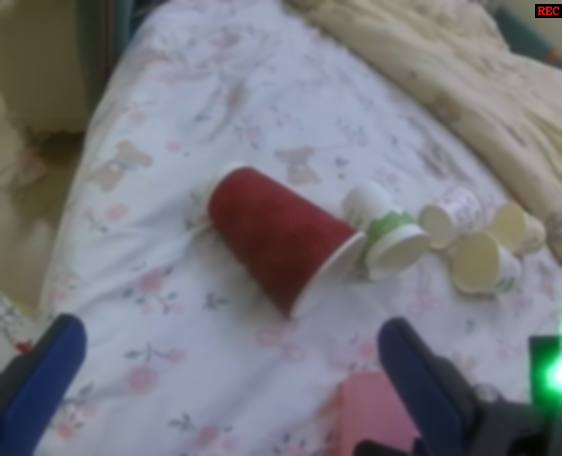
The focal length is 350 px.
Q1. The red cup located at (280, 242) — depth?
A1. 9.9in.

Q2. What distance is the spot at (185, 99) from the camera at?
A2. 15.4in.

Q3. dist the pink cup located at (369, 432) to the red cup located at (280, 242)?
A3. 6.3in.

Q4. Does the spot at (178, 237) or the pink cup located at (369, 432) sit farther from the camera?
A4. The spot at (178, 237).

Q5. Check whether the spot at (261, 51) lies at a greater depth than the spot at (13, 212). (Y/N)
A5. N.

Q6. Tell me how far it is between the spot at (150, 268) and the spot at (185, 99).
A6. 9.1in.

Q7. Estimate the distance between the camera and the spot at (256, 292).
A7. 11.3in.

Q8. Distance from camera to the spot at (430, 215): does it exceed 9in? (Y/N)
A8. Y.

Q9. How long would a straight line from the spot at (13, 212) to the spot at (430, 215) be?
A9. 37.2in.

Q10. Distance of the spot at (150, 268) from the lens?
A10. 10.2in.

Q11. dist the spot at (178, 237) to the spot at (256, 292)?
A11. 3.2in.

